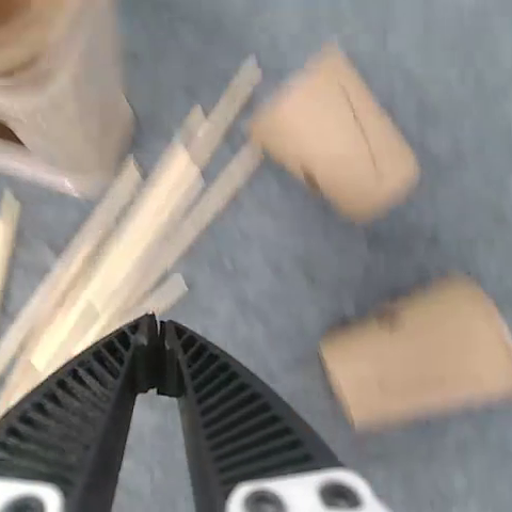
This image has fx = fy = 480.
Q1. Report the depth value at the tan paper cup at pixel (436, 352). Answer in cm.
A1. 24.7 centimeters

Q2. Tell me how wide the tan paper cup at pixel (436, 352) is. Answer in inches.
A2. 2.4 inches

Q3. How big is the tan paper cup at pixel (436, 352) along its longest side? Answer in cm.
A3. 9.1 centimeters

